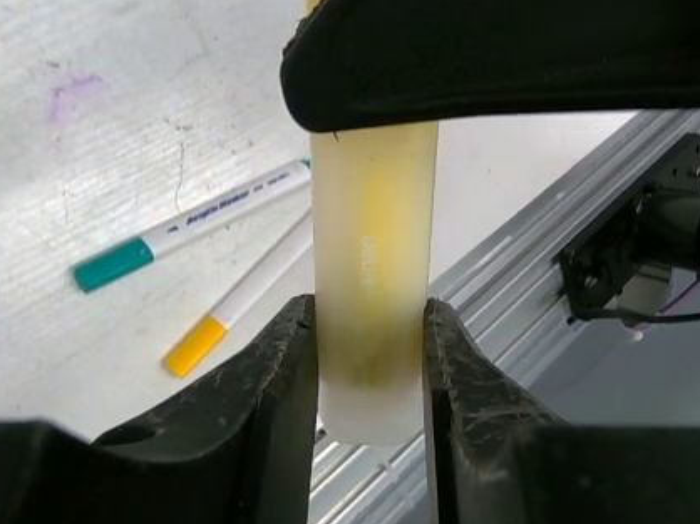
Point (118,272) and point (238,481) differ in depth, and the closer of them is point (238,481).
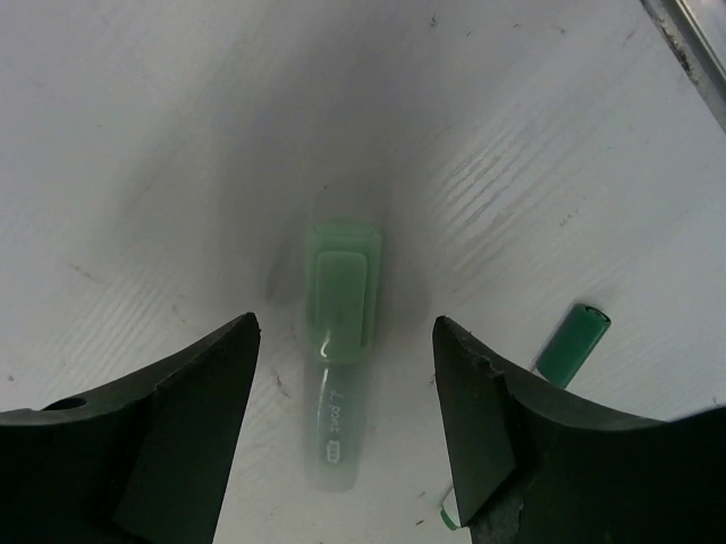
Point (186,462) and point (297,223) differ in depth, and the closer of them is point (186,462).
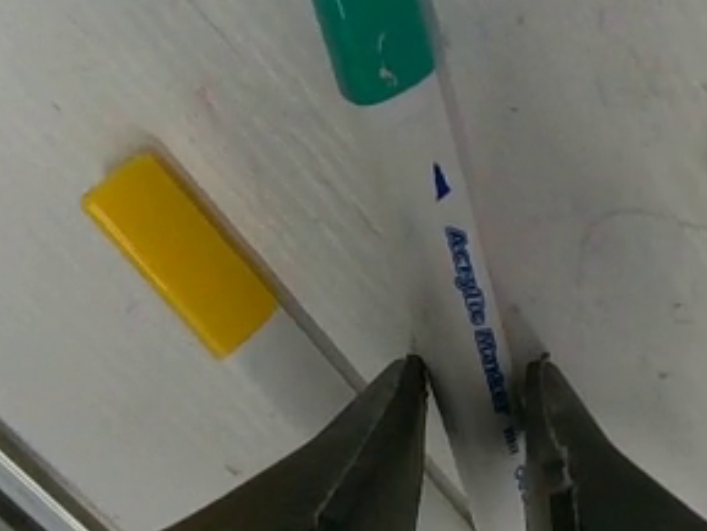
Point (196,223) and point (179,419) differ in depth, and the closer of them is point (196,223).
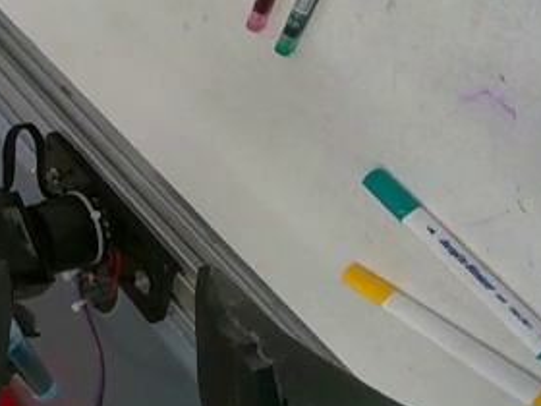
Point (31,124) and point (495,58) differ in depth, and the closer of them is point (495,58).
